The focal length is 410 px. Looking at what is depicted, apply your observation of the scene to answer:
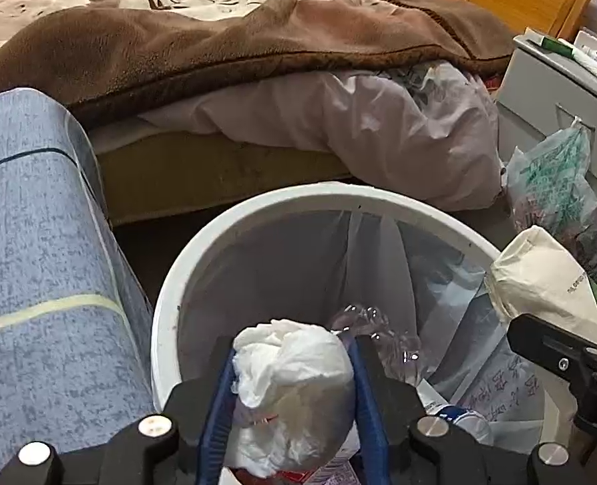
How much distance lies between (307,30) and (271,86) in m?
0.260

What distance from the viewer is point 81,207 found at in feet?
0.817

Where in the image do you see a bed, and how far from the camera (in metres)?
(164, 50), 0.500 metres

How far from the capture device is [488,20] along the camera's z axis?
2.952 feet

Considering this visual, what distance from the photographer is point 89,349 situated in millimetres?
170

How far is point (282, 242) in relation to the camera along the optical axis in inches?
10.80

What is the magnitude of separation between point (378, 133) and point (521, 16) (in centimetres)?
78.9

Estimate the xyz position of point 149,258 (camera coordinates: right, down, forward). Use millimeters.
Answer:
(-233, 26, 616)

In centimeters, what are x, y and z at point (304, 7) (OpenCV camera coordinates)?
(1.4, -50.9, 79.0)

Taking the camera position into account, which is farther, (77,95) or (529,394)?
(77,95)

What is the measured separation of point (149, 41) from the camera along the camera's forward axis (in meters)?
0.502

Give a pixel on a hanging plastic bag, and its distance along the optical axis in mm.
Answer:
[551,177], 688 mm

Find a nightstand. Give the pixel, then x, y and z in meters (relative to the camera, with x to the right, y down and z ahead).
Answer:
(585, 117), at (0.559, -0.243, 0.631)

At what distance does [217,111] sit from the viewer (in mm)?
540

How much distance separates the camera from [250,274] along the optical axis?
26.3cm

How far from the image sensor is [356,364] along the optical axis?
0.101 metres

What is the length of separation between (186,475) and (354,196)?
23.9 centimetres

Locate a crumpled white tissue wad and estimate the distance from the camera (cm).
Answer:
(291, 384), 9.2 cm

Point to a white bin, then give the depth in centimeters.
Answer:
[191,264], 21.1 centimeters

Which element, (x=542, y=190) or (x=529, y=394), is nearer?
(x=529, y=394)

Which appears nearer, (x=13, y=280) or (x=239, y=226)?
(x=13, y=280)

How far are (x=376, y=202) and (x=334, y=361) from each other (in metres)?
0.204
